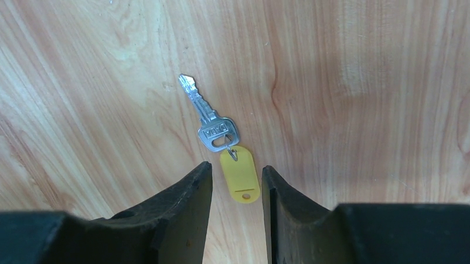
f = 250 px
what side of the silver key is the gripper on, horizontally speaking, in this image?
Right
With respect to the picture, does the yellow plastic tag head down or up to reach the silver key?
Up
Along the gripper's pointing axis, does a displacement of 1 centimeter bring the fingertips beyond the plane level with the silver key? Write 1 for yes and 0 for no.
0
